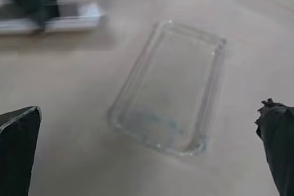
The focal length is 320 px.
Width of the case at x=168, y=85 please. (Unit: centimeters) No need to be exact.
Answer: It measures about 7 cm.
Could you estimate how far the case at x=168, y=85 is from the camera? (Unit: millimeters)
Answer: 236 mm from the camera.
